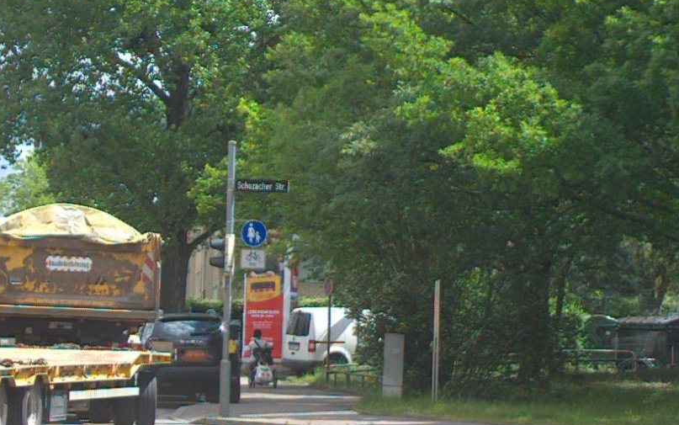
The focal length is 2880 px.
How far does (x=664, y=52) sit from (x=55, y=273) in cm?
925

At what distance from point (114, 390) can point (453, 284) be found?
47.0ft

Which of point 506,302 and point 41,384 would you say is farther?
point 506,302

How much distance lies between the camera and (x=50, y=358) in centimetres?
3638

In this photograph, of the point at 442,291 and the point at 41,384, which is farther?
the point at 442,291

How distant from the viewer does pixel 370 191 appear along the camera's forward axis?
46.9 metres

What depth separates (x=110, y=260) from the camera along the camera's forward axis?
40046mm

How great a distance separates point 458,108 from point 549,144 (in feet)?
7.35

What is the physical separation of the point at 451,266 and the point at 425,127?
4.22 meters

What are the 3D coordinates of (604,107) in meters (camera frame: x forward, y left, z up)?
(41.54, -3.78, 1.48)

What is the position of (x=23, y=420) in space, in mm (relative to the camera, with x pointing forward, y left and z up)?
(31657, 3485, -2278)

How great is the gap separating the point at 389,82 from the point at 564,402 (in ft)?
24.8

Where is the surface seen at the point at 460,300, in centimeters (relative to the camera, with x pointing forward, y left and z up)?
(4587, -192, -139)

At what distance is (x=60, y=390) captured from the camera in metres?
32.5

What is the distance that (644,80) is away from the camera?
4160cm

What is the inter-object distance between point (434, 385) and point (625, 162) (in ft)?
25.7

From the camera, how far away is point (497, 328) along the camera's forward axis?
48877 millimetres

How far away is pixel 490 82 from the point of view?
42.7 meters

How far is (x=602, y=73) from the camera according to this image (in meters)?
44.5

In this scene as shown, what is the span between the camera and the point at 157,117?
79.9 metres
